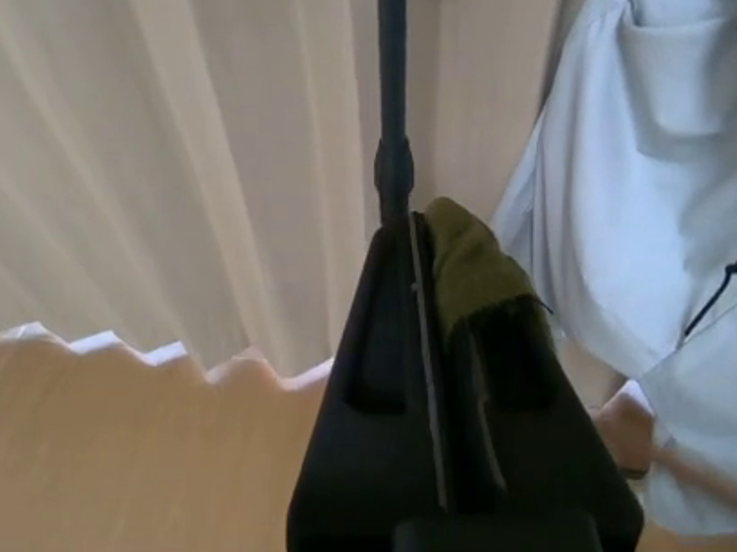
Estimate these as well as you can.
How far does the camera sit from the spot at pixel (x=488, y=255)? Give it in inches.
4.4 inches.
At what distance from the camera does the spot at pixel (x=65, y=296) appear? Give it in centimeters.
132.1 centimeters.
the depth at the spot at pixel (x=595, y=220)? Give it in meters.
0.628 meters.
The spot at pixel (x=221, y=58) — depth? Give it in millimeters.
732 millimeters.
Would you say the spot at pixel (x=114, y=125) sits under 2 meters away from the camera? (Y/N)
Y.
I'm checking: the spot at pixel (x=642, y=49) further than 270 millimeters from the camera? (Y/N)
Y.
